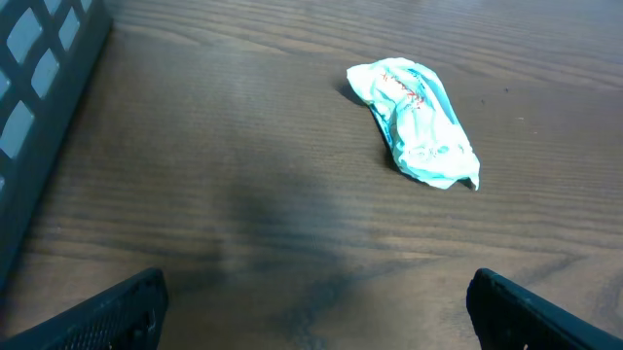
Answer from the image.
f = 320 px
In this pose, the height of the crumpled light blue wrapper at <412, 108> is 42 mm.
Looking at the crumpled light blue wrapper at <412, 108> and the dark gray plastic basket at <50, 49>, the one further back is the crumpled light blue wrapper.
